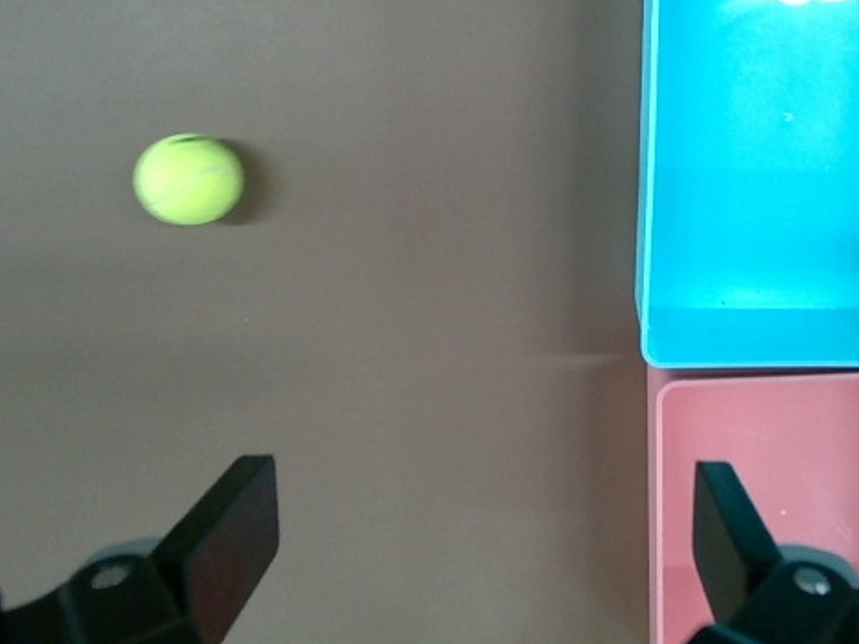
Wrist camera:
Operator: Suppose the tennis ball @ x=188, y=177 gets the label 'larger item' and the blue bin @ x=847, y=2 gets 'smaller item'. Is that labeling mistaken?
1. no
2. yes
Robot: 2
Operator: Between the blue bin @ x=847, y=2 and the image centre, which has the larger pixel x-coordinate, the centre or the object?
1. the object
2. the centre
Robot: 1
